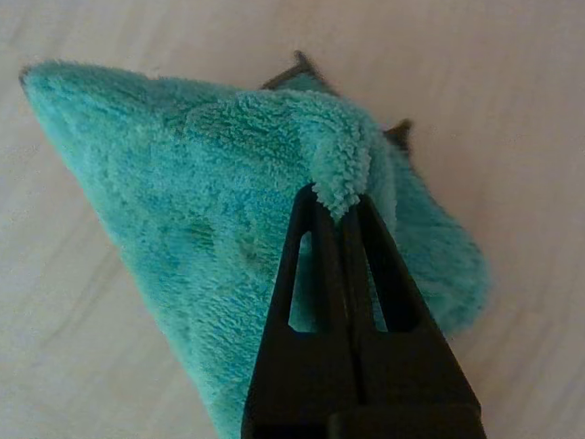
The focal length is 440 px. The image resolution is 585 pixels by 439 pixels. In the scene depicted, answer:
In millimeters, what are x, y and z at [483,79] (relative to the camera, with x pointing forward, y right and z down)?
(179, 80, -58)

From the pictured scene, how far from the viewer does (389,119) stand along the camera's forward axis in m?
0.182

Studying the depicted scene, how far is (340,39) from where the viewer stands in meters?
0.186

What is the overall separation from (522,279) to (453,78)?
8.7 cm

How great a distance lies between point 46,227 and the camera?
0.628 feet

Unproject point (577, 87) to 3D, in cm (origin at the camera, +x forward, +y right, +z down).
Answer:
(17.6, 11.8, -5.5)

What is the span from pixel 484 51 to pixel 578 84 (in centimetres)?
4.1

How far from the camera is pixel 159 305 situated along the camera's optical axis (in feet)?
0.525

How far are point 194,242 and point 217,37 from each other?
98 millimetres

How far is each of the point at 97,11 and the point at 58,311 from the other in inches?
5.30

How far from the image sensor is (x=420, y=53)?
18.2cm

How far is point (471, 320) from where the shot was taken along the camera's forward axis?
0.162m

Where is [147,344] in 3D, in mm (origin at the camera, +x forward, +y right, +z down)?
(182, -60, 52)

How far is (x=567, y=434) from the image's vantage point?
16.8 centimetres

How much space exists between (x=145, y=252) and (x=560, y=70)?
0.180 meters

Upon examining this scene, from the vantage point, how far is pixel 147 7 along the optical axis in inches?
7.69

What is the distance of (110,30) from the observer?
0.644 feet

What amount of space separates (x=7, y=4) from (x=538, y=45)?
0.238m
